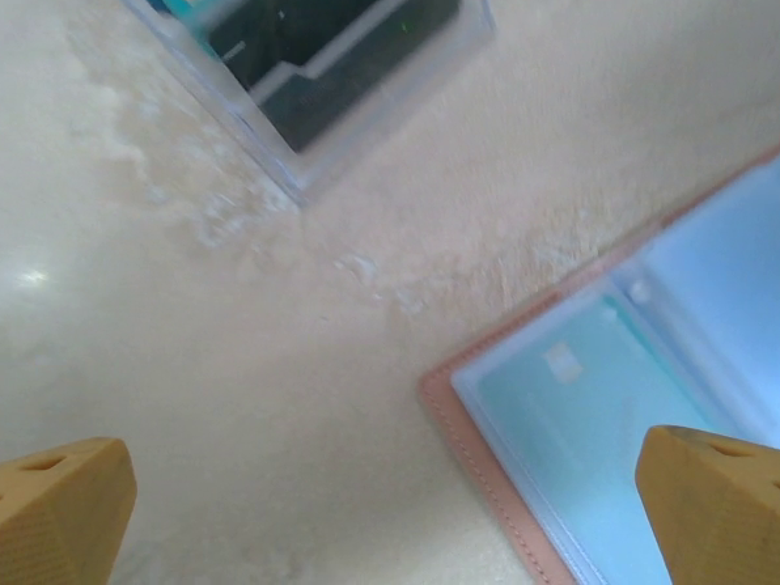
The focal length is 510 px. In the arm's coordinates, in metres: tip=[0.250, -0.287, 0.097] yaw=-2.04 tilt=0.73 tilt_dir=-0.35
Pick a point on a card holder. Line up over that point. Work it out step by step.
Card holder: pixel (479, 448)
Where the gripper would land: (404, 433)
Error right in the image ≈ 0.025 m
Error up in the image ≈ -0.004 m
Image right, in the arm's axes = (cos(yaw), sin(yaw)) = (cos(-2.04), sin(-2.04)) = (-0.452, -0.892)
Image up, in the arm's axes = (-sin(yaw), cos(yaw)) = (0.892, -0.452)
Move = error right × image right + error up × image up = 0.025 × (-0.452, -0.892) + (-0.004) × (0.892, -0.452) = (-0.015, -0.020) m
Target = tip + move = (0.250, -0.287) + (-0.015, -0.020) = (0.235, -0.307) m
Length of the move = √((-0.015)² + (-0.020)²) = 0.025 m
Already lined up (within 0.02 m)? 0.025 ≥ 0.02, so no
